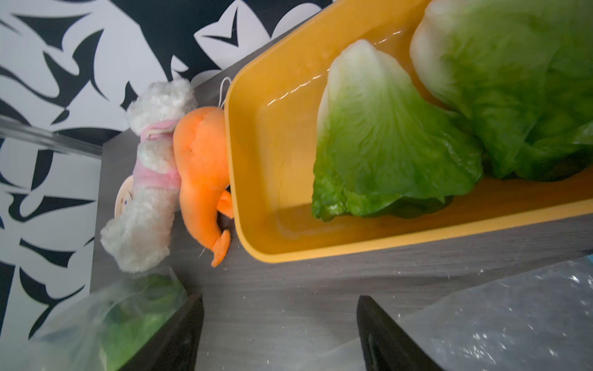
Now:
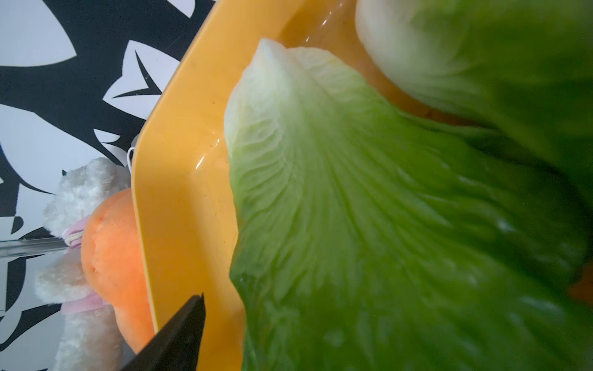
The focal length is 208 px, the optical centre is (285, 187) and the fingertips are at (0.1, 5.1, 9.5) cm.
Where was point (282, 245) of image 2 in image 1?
[364, 139]
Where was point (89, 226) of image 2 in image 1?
[191, 121]
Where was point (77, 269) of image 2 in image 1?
[168, 150]
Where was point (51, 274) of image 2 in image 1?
[154, 147]
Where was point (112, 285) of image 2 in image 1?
[200, 165]
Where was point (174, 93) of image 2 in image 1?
[280, 49]
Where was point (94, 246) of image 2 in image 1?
[194, 135]
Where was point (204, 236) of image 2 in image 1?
[260, 157]
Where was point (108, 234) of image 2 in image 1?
[206, 129]
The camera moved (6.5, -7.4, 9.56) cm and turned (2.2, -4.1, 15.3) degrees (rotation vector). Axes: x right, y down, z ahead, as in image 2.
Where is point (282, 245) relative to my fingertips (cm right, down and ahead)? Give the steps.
Match in image 1: (364, 139)
Lens distortion: small, but non-square pixels can throw off triangulation
Depth: about 9.1 cm
Right of the camera = (x - centre x) * depth / focal length = (282 - 285) * 9.1 / 208 = -0.1 cm
Down from the camera = (y - centre y) * depth / focal length = (245 - 187) * 9.1 / 208 = 2.5 cm
Offset = (right, down, depth) - fingertips = (-0.1, 2.5, 9.1) - (0.1, 5.1, 9.5) = (-0.2, -2.6, -0.4) cm
Between the fingers? no
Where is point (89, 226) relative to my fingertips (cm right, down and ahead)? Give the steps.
Match in image 1: (191, 121)
Lens distortion: small
With the camera's turn undone = (191, 121) rotated by (-2.2, 4.1, -15.3) degrees = (197, 156)
Shift in x = 197 - 89 = 108 px
Pixels from centre = 197 - 285 = -88 px
Depth = (focal length * move right - pixels from centre * move ahead) / shift = (208 * 6.5 - (-88) * 9.56) / 108 = (1352 - (-841.28)) / 108 = 2193.28 / 108 = 20.3 cm
Right of the camera: about -19.2 cm
Down from the camera: about 3.6 cm
Offset = (right, down, depth) - fingertips = (-19.2, 3.6, 20.3) - (0.1, 5.1, 9.5) = (-19.3, -1.5, 10.8) cm
Between the fingers? no
